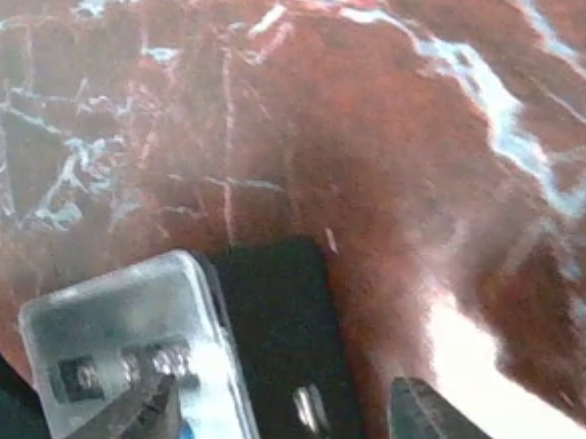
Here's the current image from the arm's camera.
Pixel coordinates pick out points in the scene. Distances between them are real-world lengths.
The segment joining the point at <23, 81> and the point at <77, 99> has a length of 3.4 cm.
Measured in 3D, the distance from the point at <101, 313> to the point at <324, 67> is 7.7 cm.
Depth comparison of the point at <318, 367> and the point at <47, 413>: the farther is the point at <47, 413>.
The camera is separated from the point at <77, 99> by 24.6 cm.
